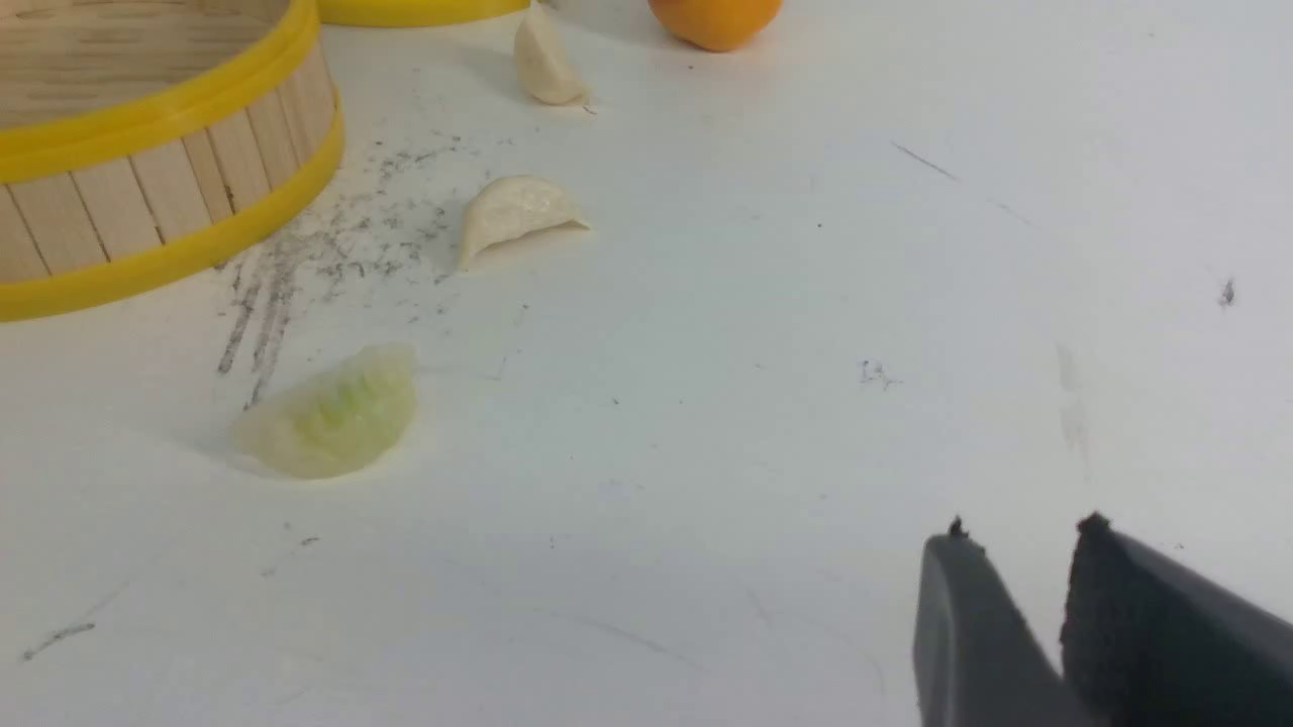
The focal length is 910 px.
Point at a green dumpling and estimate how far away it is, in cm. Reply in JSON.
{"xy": [334, 414], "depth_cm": 26.6}
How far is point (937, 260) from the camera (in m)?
0.365
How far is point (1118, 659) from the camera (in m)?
0.096
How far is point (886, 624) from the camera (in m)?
0.243
